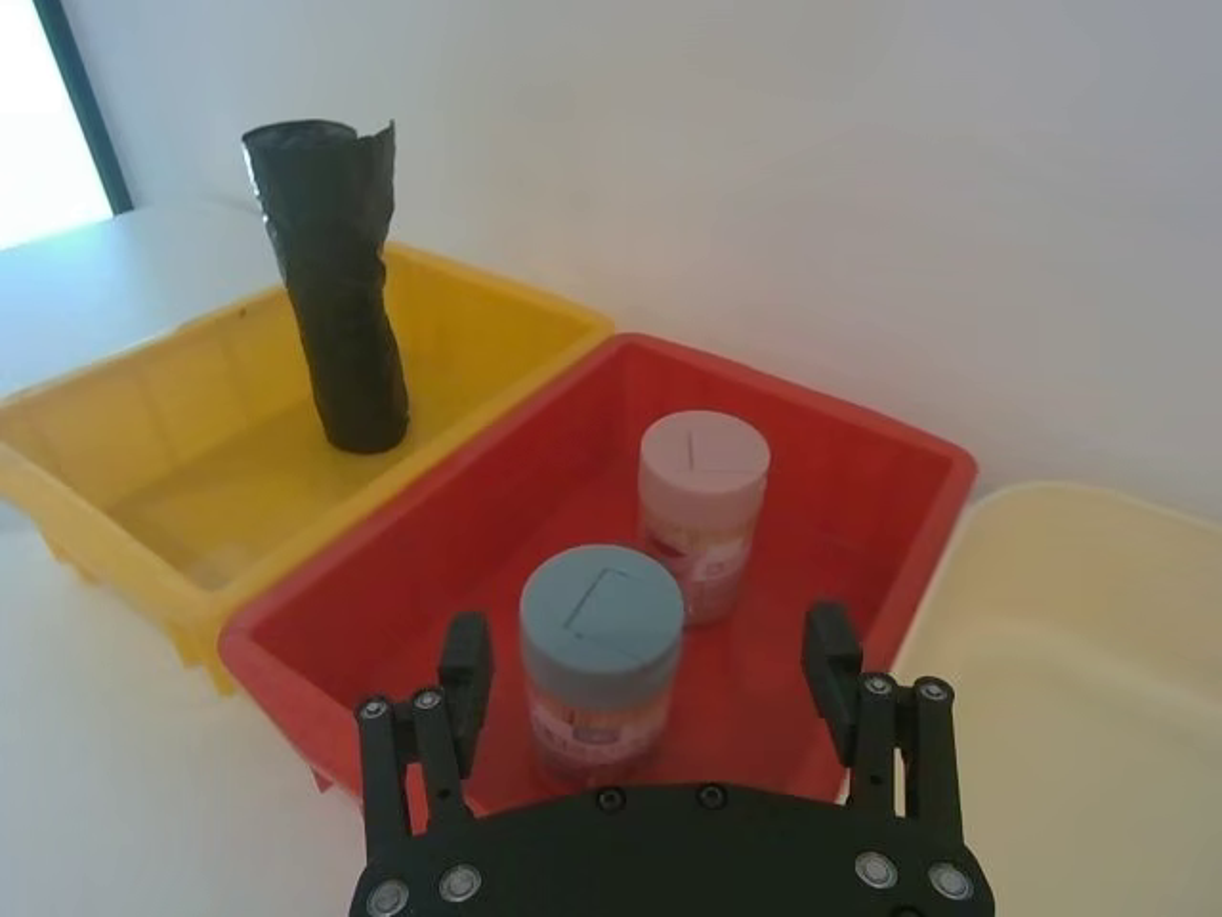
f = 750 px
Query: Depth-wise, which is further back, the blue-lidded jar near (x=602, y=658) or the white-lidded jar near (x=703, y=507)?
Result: white-lidded jar
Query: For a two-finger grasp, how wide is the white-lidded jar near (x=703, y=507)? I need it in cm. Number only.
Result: 4.4
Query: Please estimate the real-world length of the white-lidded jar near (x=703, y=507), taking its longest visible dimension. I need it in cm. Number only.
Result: 8.5
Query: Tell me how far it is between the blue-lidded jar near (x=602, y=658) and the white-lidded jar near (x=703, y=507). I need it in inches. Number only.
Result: 3.2
